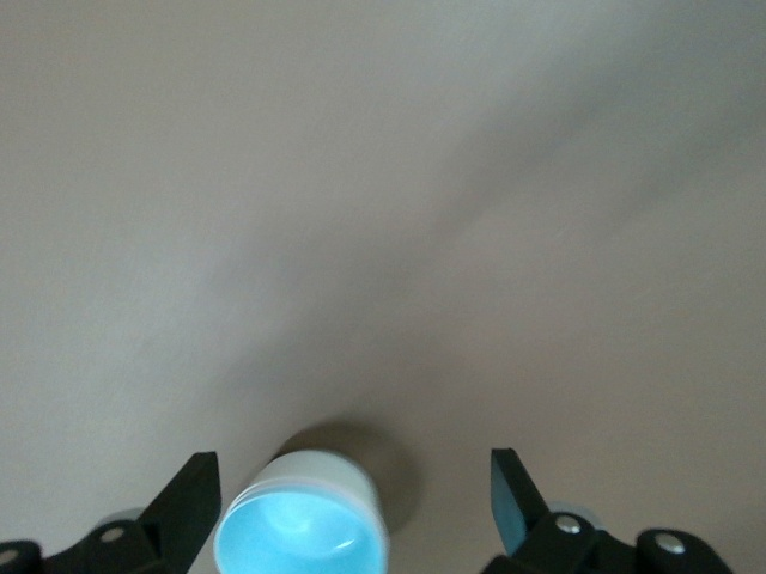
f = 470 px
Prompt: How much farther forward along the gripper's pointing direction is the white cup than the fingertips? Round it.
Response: 16 cm

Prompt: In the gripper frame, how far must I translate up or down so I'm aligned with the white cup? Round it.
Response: Down by 13 cm

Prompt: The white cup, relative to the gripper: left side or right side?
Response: Left

